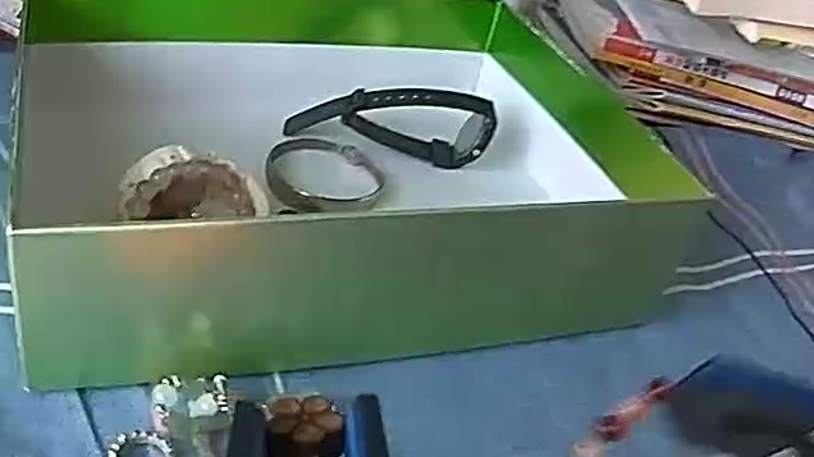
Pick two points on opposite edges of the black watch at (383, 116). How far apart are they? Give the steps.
Real size: about 9.5 cm
Opposite edges: (318, 103), (492, 138)
Apparent size = sqrt((492 - 318)^2 + (138 - 103)^2) = 177 px
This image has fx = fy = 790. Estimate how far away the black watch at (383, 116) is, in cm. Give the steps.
Distance = focal length * real size / apparent size = 790 * 9.5 / 177 = 42.4 cm
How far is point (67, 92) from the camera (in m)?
0.38
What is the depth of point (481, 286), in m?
0.29
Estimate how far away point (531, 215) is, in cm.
27.0
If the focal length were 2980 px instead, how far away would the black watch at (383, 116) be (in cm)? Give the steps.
Distance = focal length * real size / apparent size = 2980 * 9.5 / 177 = 159.9 cm
